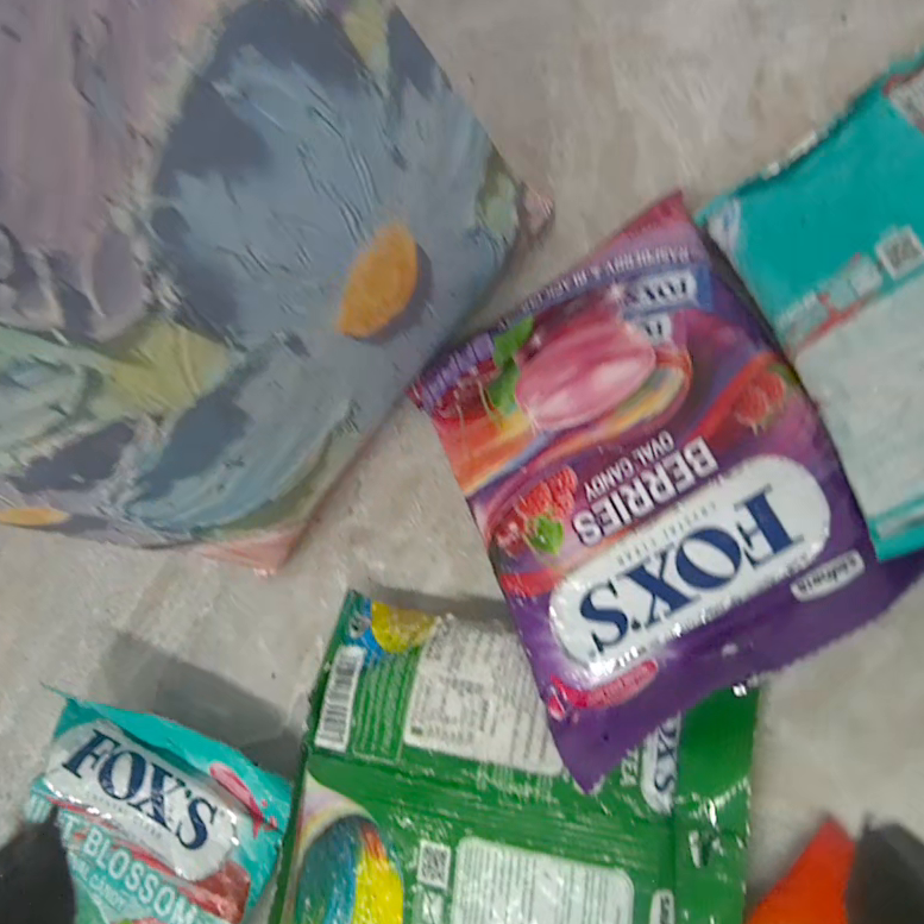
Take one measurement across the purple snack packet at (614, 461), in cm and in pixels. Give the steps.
Actual size ≈ 15.1 cm
Endpoints: (511, 315), (764, 672)
Size in the image = √((764 - 511)² + (672 - 315)²) = 438 px
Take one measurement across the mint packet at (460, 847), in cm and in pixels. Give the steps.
Actual size ≈ 15.9 cm
Endpoints: (295, 813), (743, 907)
Size in the image = √((743 - 295)² + (907 - 813)²) = 458 px
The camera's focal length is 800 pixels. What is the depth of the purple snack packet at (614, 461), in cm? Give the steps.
Distance from the camera = focal length · actual size / size in the image = 800 · 15.1 / 438 = 27.6 cm
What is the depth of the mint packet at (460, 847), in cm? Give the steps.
Distance from the camera = focal length · actual size / size in the image = 800 · 15.9 / 458 = 27.8 cm
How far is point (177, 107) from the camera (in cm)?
16.9
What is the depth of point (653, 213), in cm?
31.5
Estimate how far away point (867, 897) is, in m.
0.09
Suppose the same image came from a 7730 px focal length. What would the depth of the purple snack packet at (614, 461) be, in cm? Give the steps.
Distance from the camera = focal length · actual size / size in the image = 7730 · 15.1 / 438 = 266.5 cm
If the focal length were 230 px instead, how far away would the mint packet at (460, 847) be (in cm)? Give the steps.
Distance from the camera = focal length · actual size / size in the image = 230 · 15.9 / 458 = 8.0 cm
